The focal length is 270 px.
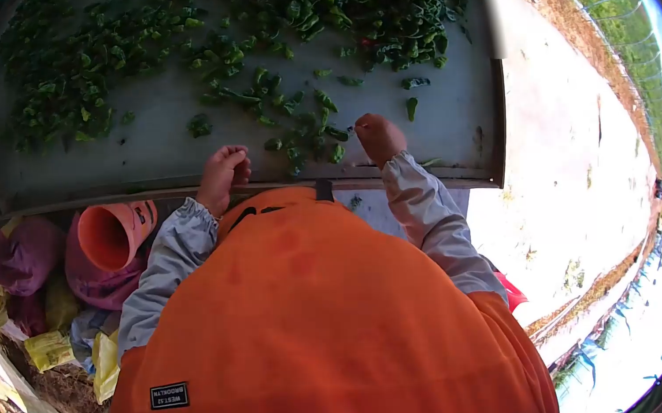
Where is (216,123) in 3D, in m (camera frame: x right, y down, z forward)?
(-0.230, -0.175, 0.502)

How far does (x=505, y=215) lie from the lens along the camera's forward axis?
195.3 centimetres

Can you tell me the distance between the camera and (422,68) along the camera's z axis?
55.5cm

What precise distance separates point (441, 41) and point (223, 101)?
545 millimetres

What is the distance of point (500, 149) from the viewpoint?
667 millimetres

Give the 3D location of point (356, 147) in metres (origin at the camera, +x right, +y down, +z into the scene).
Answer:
(0.058, -0.130, 0.587)

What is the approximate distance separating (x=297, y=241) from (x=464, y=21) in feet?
2.44

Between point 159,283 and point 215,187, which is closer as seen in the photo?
point 159,283

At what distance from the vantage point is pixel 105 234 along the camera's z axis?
2.462 ft

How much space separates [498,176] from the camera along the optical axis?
687mm

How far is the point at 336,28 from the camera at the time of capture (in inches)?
19.50

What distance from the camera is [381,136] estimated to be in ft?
1.51

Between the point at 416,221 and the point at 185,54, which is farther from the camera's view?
the point at 185,54

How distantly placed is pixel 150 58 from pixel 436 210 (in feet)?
2.12

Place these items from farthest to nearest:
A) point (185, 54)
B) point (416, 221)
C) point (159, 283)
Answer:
point (185, 54) > point (416, 221) > point (159, 283)

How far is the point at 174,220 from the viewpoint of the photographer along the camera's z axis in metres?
0.37

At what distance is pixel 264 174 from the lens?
1.788 ft

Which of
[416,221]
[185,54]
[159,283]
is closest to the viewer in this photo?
[159,283]

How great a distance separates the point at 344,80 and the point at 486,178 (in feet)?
1.55

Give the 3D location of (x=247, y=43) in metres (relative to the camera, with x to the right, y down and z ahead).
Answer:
(-0.163, -0.342, 0.467)

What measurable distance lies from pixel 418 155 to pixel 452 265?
0.34 m

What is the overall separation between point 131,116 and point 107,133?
0.08m
